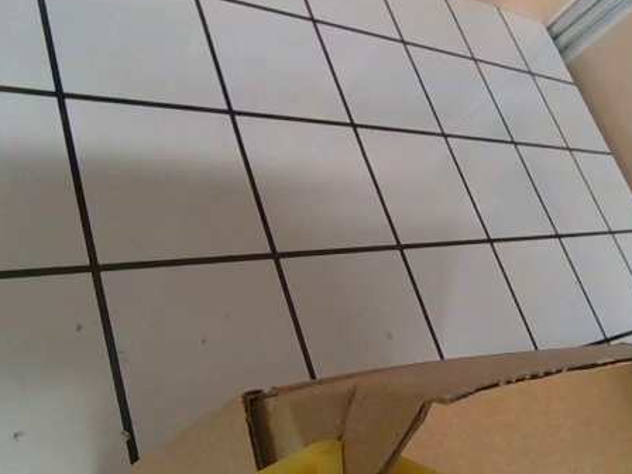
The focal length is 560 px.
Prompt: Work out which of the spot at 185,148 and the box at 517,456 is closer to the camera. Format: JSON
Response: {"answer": "box at 517,456"}

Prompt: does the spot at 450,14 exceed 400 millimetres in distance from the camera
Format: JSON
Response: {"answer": true}

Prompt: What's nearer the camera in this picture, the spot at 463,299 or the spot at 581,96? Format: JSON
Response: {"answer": "spot at 463,299"}

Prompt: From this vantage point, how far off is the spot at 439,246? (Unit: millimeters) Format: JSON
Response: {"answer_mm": 404}

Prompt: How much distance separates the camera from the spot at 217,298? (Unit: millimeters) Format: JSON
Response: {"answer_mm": 291}

